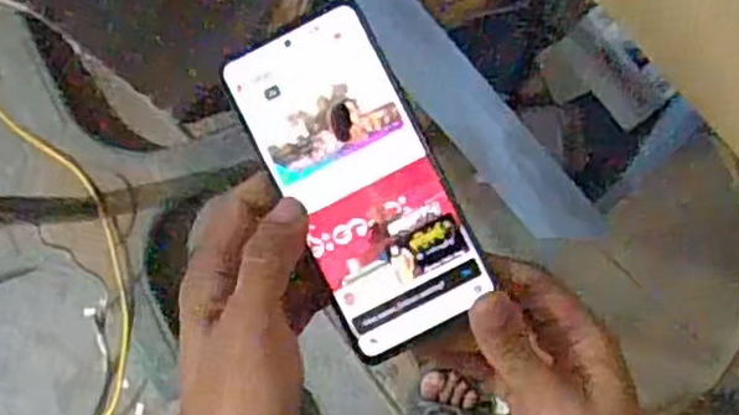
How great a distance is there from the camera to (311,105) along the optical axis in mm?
404

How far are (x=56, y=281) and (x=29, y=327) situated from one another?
87 millimetres

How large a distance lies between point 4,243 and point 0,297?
0.089 meters

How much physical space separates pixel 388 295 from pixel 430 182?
5.8cm

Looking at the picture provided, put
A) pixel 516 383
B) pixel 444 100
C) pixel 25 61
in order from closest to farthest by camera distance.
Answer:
pixel 516 383
pixel 444 100
pixel 25 61

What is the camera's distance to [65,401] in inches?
53.93

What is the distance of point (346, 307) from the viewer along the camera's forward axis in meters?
0.404

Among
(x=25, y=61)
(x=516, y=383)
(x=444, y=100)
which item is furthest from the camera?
(x=25, y=61)

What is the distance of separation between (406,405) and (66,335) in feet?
1.825

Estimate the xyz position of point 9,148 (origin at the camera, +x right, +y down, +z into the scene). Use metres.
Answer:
(-0.562, -0.092, 1.343)

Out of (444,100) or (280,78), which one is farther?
(444,100)

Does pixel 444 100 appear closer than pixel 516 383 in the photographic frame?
No

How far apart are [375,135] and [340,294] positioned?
3.07 inches

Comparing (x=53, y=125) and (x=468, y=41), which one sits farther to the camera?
(x=53, y=125)

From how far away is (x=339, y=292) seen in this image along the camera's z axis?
0.404 m

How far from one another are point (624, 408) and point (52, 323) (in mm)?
1160

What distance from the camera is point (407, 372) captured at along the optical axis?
1.342 metres

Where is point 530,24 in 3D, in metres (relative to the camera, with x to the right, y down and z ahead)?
(0.121, -0.138, 0.628)

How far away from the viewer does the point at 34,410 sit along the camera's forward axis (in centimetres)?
136.5

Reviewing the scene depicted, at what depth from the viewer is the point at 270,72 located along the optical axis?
0.405 metres

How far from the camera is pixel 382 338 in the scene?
40.1 cm

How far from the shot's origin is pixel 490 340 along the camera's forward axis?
0.387 meters

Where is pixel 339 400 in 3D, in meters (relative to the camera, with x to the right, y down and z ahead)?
(-0.050, 0.320, 1.379)
